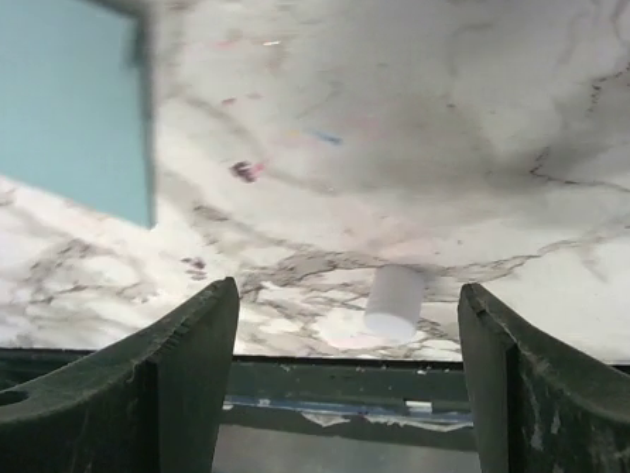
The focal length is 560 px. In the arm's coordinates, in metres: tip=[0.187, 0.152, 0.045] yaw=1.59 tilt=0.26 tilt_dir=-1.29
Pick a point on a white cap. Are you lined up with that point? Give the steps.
White cap: at (397, 294)
Where the gripper would land: (381, 192)
Error right in the picture ≈ 0.008 m
Error up in the picture ≈ -0.043 m
Picture right, in the arm's axes = (cos(yaw), sin(yaw)) = (cos(1.59), sin(1.59)) = (-0.019, 1.000)
Picture up, in the arm's axes = (-sin(yaw), cos(yaw)) = (-1.000, -0.019)
Move = error right × picture right + error up × picture up = 0.008 × (-0.019, 1.000) + (-0.043) × (-1.000, -0.019) = (0.043, 0.009) m
Goal = tip + move = (0.187, 0.152) + (0.043, 0.009) = (0.230, 0.161) m
Distance to move = √(0.043² + 0.009²) = 0.044 m
Lined up (within 0.02 m)? 0.044 ≥ 0.02, so no
